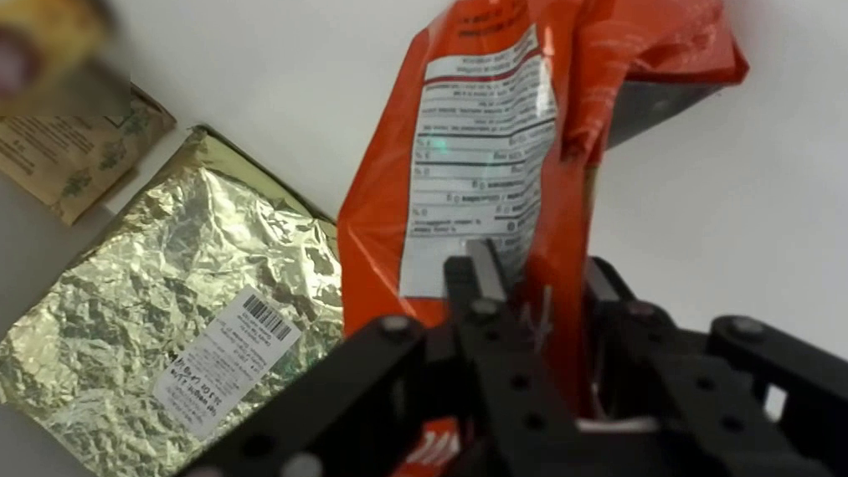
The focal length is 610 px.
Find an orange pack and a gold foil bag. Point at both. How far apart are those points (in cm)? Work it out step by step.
Orange pack: pixel (481, 124), depth ≈ 17.1 cm
Gold foil bag: pixel (164, 315), depth ≈ 48.9 cm
Gap across the image ≈ 23.8 cm
Depth gap = 48.9 − 17.1 = 31.8 cm
Straight-line distance = √(gap across the image² + depth gap²) = √(23.8² + 31.8²) = 39.7 cm
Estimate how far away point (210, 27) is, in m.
0.395
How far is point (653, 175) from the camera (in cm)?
26.1
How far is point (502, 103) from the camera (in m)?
0.168
